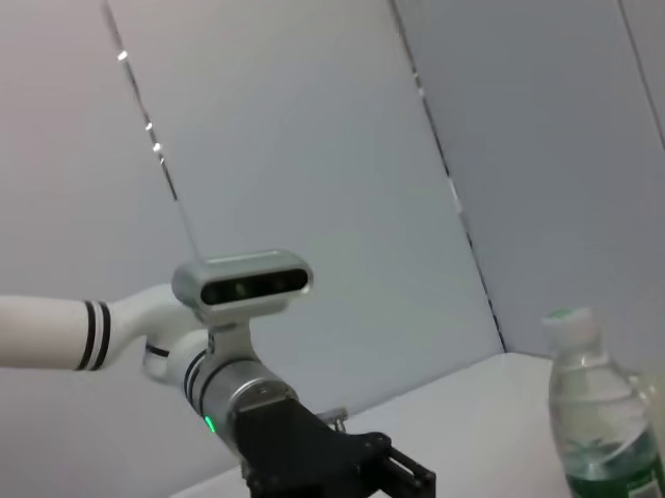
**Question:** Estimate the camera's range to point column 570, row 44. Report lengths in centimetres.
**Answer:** 66.7

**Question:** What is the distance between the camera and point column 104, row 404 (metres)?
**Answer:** 0.836

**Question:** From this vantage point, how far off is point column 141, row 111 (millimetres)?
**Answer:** 861

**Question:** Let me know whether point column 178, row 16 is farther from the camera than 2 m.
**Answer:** no

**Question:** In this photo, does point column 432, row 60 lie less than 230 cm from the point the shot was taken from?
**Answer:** yes

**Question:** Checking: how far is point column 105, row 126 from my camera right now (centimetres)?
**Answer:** 84.8

